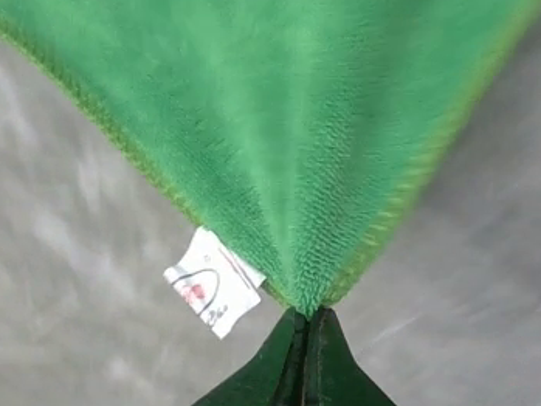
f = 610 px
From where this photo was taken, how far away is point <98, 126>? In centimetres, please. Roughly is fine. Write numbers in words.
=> twenty-two centimetres
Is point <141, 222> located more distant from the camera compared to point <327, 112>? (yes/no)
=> yes
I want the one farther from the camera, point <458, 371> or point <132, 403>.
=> point <132, 403>
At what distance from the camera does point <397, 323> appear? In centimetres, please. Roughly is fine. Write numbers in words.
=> twenty-two centimetres
